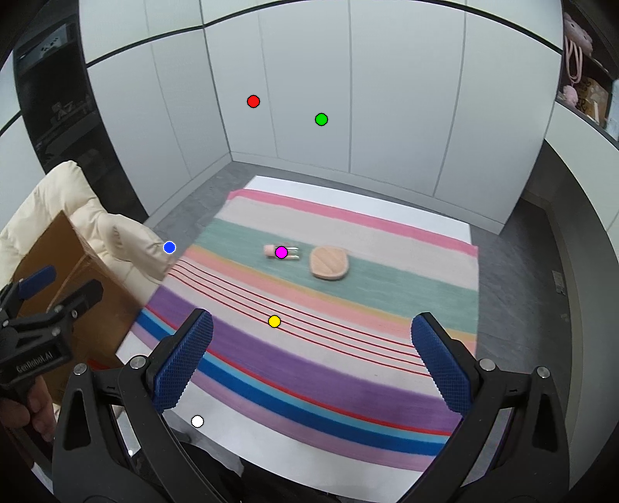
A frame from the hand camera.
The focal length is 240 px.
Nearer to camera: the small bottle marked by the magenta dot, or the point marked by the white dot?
From the camera's viewpoint, the closer of the small bottle marked by the magenta dot and the point marked by the white dot is the point marked by the white dot.

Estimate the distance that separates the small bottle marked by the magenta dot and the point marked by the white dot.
The actual distance between the small bottle marked by the magenta dot and the point marked by the white dot is close to 30.9 cm.

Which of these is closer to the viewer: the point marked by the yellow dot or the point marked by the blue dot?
In this photo, of the point marked by the yellow dot and the point marked by the blue dot, the one closer to the camera is the point marked by the yellow dot.

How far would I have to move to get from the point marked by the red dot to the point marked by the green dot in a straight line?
The straight-line distance between the point marked by the red dot and the point marked by the green dot is 43.3 cm.

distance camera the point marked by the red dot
Measured from the camera, the point marked by the red dot is 117.1 cm away.

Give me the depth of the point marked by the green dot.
The photo places the point marked by the green dot at a depth of 108.6 cm.

